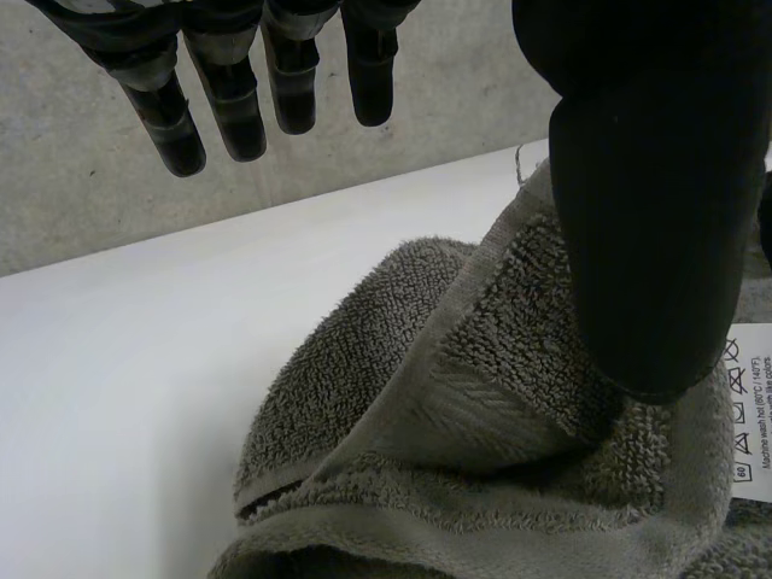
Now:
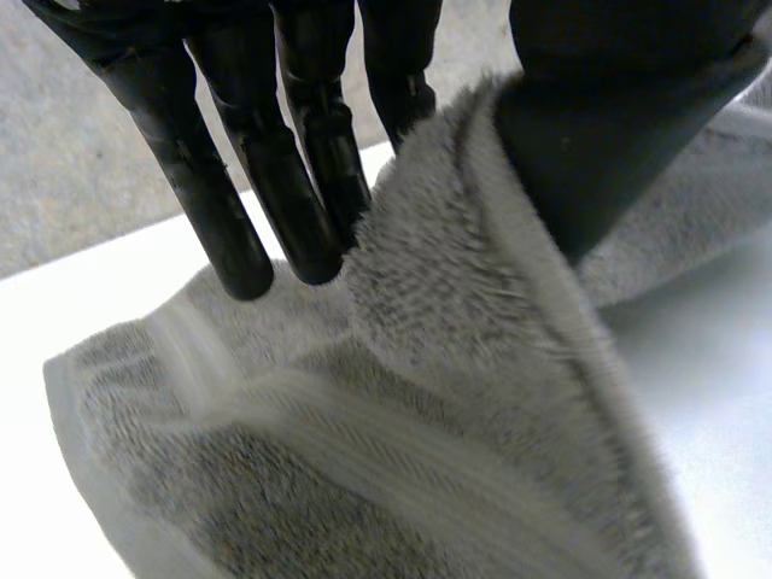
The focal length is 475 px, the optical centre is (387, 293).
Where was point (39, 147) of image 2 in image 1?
[34, 161]
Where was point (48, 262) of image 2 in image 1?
[29, 270]
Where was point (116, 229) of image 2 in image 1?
[100, 244]
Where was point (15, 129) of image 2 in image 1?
[13, 142]
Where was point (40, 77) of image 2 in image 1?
[45, 97]
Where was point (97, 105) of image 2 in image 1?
[95, 127]
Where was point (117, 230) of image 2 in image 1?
[101, 245]
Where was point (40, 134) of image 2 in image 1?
[37, 149]
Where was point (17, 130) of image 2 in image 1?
[16, 143]
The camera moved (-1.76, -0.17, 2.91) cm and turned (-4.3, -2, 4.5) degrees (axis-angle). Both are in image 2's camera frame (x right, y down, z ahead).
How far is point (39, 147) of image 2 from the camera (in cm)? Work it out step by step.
Same point in image 1: (34, 161)
Lens distortion: small
Corrected for the turn = (34, 161) rotated by (4.3, 2, -4.5) degrees = (41, 153)
Disparity in y = 153 - 147 = 6 px, too small to triangulate
Estimated depth ≈ 53.9 cm
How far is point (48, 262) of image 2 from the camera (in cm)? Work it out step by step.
Same point in image 1: (29, 270)
Lens distortion: small
Corrected for the turn = (29, 270) rotated by (4.3, 2, -4.5) degrees = (51, 262)
Disparity in x = 51 - 48 = 3 px, too small to triangulate
Estimated depth ≈ 58.4 cm
